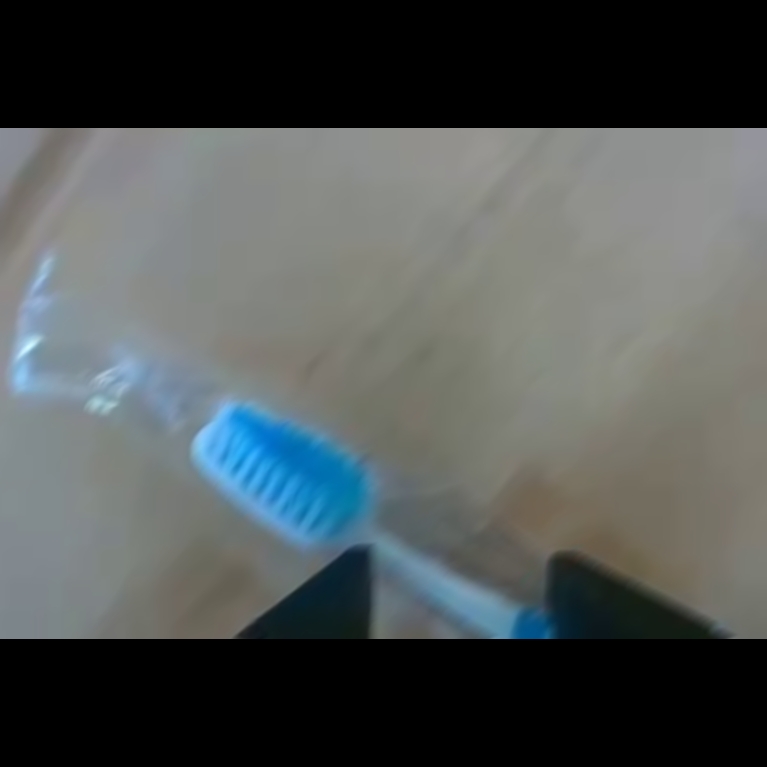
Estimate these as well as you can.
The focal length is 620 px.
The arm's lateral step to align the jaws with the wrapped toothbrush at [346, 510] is 0.021 meters to the left.
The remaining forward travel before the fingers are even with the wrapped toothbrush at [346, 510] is 0.006 meters.
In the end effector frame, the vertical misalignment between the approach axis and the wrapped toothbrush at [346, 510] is 0.011 meters up.
